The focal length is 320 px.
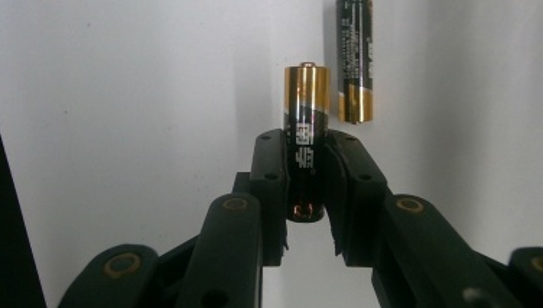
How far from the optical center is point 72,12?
0.127 metres

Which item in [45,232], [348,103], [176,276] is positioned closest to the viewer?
[176,276]

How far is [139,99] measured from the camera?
135mm

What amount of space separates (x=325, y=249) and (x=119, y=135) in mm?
109

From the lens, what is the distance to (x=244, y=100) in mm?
136

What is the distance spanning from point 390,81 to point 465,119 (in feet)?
0.133

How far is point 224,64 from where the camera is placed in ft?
0.434

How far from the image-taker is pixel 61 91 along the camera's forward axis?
0.133 metres

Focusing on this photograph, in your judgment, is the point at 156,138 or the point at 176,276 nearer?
the point at 176,276

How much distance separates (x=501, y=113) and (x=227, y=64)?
12.7 centimetres

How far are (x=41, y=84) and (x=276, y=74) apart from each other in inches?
3.89

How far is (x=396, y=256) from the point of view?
6.3 centimetres

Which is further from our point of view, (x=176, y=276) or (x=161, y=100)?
(x=161, y=100)

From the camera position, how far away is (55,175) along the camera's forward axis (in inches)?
5.54

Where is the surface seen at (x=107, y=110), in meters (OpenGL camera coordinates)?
(-0.070, 0.019, -0.135)

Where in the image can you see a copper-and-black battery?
(306,96)

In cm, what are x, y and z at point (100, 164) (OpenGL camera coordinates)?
(-7.6, -0.4, -14.0)

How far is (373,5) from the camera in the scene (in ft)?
0.424
